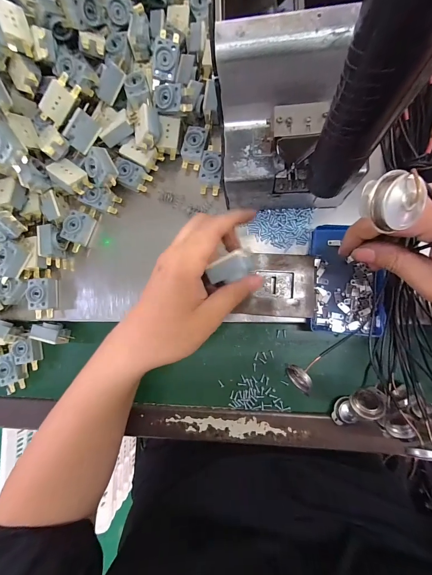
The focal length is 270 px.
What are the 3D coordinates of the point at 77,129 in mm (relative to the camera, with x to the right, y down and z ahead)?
(-156, -178, 300)

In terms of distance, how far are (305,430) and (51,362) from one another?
0.330 metres

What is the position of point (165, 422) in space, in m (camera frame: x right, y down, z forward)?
(-0.061, 0.162, 0.321)

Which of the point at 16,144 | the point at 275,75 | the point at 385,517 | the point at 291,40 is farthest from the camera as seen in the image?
the point at 16,144

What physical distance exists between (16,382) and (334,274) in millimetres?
412

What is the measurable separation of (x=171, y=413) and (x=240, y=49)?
0.350 meters

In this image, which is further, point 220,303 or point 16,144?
point 16,144

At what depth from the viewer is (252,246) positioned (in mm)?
305

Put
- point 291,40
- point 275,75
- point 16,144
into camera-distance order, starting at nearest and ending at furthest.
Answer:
1. point 291,40
2. point 275,75
3. point 16,144

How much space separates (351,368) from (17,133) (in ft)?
1.495

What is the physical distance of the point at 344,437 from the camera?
0.955 feet

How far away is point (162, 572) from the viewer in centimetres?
24.0

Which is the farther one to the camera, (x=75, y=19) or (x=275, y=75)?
(x=75, y=19)

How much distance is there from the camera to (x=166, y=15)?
32.7 centimetres

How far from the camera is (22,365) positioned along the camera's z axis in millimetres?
344

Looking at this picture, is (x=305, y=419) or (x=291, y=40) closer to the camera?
(x=291, y=40)

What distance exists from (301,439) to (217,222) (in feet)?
0.852

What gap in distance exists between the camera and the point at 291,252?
0.301 m

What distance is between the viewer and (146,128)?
290 millimetres

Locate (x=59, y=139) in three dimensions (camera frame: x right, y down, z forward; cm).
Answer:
(-17.2, -16.2, 29.2)

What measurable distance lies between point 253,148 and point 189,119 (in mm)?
131

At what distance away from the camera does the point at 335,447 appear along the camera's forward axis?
0.294 metres

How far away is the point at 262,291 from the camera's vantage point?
0.928 feet
